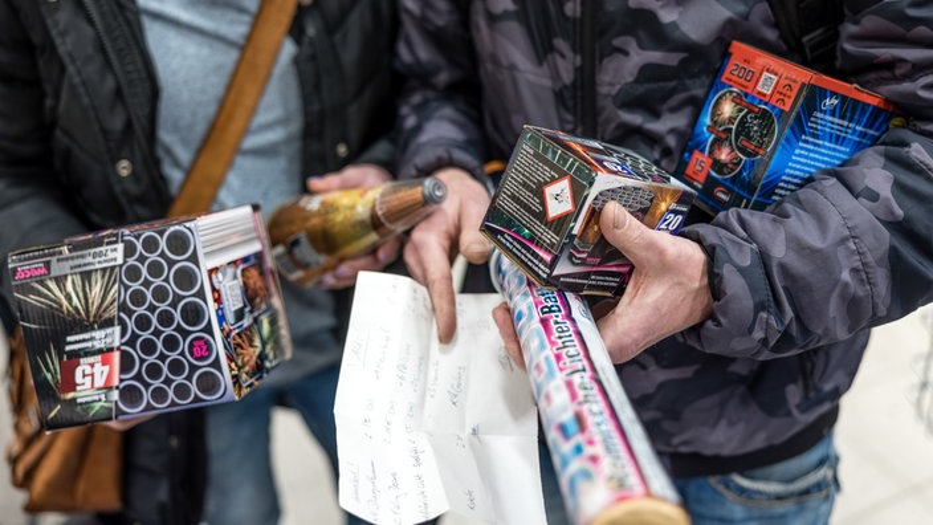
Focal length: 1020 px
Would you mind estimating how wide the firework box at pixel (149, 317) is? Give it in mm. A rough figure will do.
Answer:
roughly 152 millimeters
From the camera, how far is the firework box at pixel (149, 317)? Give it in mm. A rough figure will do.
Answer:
roughly 832 millimeters
